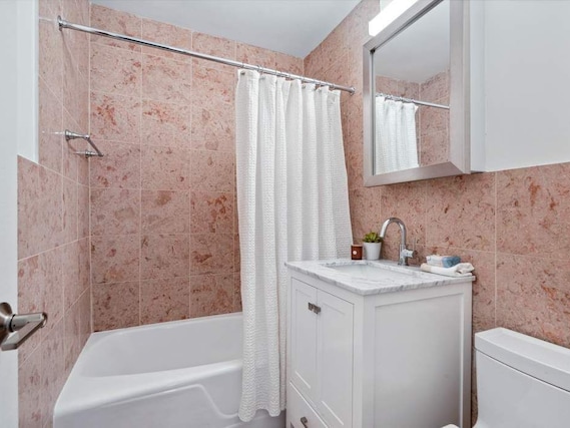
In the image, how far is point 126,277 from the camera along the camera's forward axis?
1.95 meters

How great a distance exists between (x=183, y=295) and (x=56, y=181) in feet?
3.92

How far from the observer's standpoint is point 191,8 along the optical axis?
1.86 metres

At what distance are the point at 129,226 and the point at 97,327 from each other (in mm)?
694

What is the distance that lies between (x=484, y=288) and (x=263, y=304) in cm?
103

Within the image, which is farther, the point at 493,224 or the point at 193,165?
the point at 193,165

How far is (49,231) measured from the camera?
1083mm

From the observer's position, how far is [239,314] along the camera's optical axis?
223 centimetres

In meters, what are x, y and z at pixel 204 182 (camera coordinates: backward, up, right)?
(-2.16, 0.24, -0.61)

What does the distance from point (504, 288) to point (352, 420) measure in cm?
72

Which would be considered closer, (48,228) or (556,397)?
(556,397)

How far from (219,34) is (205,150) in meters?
0.88

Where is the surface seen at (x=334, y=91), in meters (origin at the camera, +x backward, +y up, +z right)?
(-1.79, 0.77, 0.31)

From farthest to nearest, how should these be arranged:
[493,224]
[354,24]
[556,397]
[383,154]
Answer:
[354,24]
[383,154]
[493,224]
[556,397]

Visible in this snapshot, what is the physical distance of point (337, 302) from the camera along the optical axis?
105 centimetres

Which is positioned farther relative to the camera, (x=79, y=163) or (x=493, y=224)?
(x=79, y=163)

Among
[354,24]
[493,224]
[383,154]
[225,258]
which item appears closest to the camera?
[493,224]

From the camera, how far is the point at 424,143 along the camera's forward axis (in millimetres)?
1292

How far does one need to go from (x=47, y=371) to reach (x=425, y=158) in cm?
174

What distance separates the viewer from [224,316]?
2187 mm

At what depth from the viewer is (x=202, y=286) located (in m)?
2.15

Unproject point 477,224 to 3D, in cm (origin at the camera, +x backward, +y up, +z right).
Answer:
(-112, -4, 77)

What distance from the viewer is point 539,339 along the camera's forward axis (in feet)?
3.02
